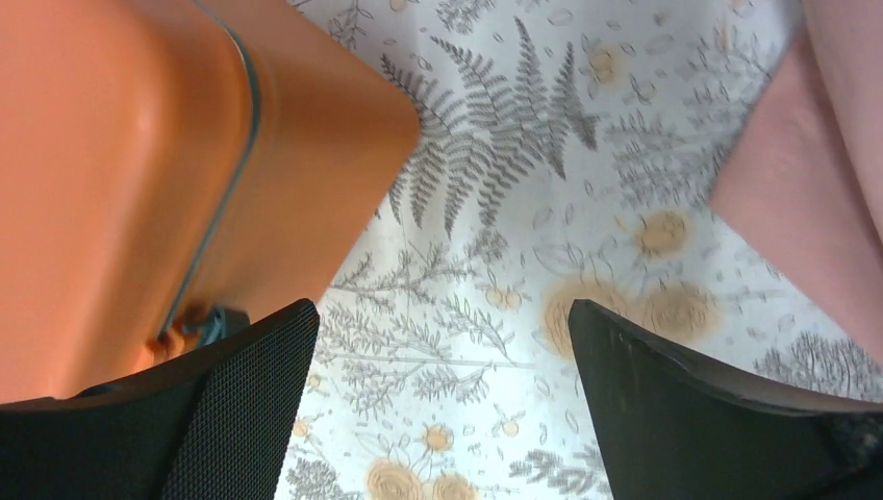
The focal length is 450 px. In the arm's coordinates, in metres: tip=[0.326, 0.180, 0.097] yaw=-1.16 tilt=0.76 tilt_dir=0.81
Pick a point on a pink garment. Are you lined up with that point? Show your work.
Pink garment: pixel (799, 190)
Going straight down, the gripper lands at: (508, 257)
Error right in the image ≈ 0.119 m
Error up in the image ≈ 0.036 m
Image right, in the arm's axes = (cos(yaw), sin(yaw)) = (cos(-1.16), sin(-1.16)) = (0.399, -0.917)
Image up, in the arm's axes = (-sin(yaw), cos(yaw)) = (0.917, 0.399)
Move = error right × image right + error up × image up = 0.119 × (0.399, -0.917) + 0.036 × (0.917, 0.399) = (0.080, -0.095) m
Target = tip + move = (0.326, 0.180) + (0.080, -0.095) = (0.406, 0.085) m
Distance to move = √(0.080² + (-0.095)²) = 0.124 m
Lined up (within 0.02 m)? 0.124 ≥ 0.02, so no
